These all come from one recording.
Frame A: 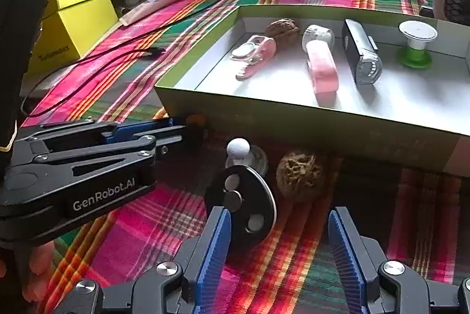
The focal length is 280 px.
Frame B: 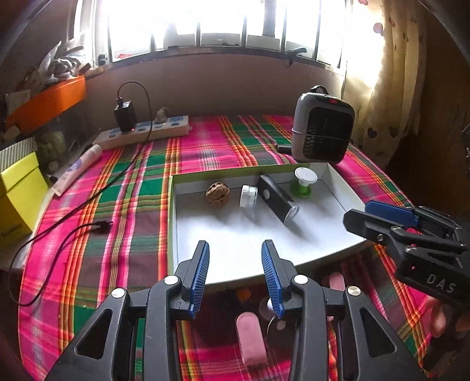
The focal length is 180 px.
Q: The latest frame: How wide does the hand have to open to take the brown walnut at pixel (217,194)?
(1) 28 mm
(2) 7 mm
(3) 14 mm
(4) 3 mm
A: (1) 28 mm
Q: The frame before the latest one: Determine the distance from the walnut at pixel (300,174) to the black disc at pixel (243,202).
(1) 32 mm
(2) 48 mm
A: (1) 32 mm
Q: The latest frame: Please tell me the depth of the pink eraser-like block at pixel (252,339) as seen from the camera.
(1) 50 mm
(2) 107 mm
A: (2) 107 mm
